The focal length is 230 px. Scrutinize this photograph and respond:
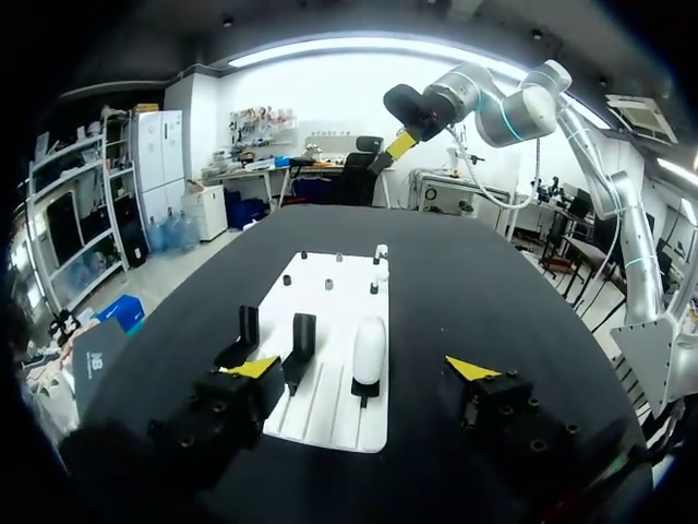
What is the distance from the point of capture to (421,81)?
7.182ft

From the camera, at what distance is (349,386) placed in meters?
0.182

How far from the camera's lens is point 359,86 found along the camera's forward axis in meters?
2.311

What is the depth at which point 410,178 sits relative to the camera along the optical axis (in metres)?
2.632

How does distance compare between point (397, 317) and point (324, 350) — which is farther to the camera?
point (397, 317)

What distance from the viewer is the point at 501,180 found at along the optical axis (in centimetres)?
241.6

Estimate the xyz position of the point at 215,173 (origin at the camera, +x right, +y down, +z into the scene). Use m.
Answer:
(-2.077, -1.414, 2.470)

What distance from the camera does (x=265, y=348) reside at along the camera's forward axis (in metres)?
0.208

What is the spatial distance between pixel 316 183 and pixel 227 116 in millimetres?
2273

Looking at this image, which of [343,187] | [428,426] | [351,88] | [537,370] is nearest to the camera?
[428,426]

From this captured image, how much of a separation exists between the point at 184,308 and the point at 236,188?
3383mm

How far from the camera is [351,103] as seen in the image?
243.4cm

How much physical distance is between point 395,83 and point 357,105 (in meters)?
0.616

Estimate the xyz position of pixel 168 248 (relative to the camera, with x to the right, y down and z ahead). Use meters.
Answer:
(-2.429, -0.330, 2.059)

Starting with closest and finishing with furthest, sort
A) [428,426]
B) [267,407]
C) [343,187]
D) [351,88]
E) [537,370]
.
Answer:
[267,407] < [428,426] < [537,370] < [343,187] < [351,88]

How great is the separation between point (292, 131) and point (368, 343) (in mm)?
3391

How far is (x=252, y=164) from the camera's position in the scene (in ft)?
8.010

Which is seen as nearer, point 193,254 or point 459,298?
point 459,298

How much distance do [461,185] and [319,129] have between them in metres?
2.010

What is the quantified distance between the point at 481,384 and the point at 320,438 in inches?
5.03

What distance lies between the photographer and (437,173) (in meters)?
2.346

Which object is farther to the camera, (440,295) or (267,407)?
(440,295)

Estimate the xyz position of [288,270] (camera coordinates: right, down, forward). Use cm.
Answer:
(-11.8, -0.7, 34.2)
